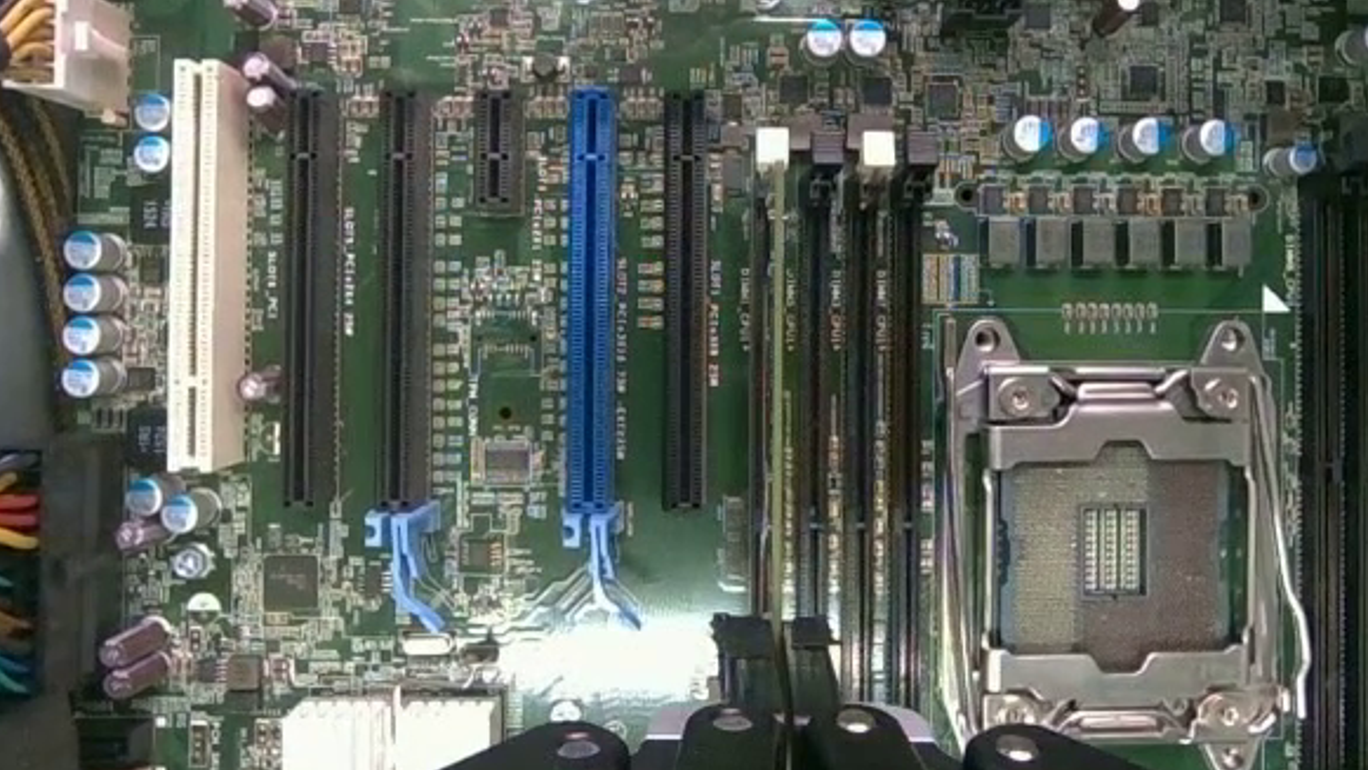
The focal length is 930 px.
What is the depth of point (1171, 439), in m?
0.20
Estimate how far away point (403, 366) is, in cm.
20.4
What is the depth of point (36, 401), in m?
0.20
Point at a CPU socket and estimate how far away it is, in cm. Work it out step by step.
Position in the image: (1121, 540)
Edges: (1122, 739), (1126, 365)
Span in the image = sqrt((1126 - 1122)^2 + (739 - 365)^2) = 374 px
Real span ≈ 8.3 cm
Distance from the camera = focal length * real span / span in the image = 930 * 8.3 / 374 = 20.6 cm
